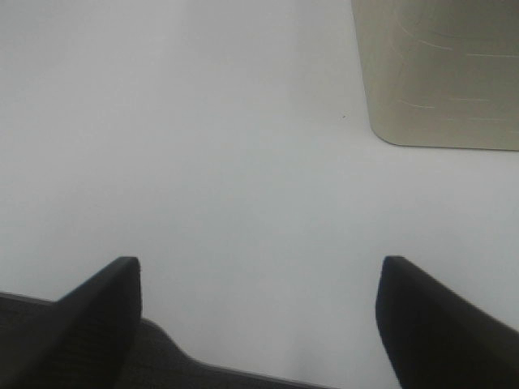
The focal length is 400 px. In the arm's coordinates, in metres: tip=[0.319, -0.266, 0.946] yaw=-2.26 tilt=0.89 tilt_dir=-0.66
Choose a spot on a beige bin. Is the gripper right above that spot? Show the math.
Beige bin: at (442, 77)
Where the gripper would land: (263, 364)
Gap right in the image ≈ 0.153 m
Gap up in the image ≈ 0.210 m
Image right, in the arm's axes = (cos(yaw), sin(yaw)) = (cos(-2.26), sin(-2.26)) = (-0.636, -0.772)
Image up, in the arm's axes = (-sin(yaw), cos(yaw)) = (0.772, -0.636)
Move = gap right × image right + gap up × image up = 0.153 × (-0.636, -0.772) + 0.210 × (0.772, -0.636) = (0.065, -0.252) m
New position = tip + move = (0.319, -0.266) + (0.065, -0.252) = (0.384, -0.518) m
Length of the move = √(0.065² + (-0.252)²) = 0.260 m
Lined up (within 0.02 m)? 0.260 ≥ 0.02, so no
